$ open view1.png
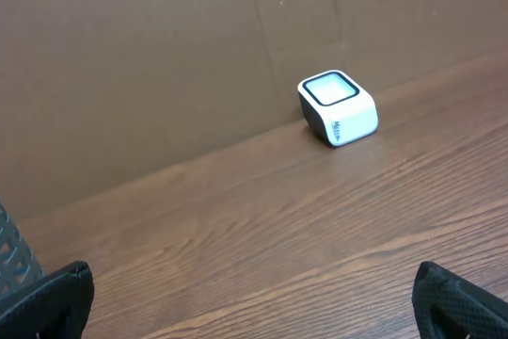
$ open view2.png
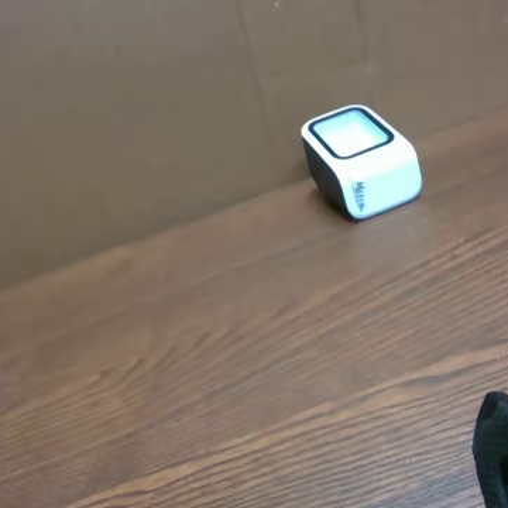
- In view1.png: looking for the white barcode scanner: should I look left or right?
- right
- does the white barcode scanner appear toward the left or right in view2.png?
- right
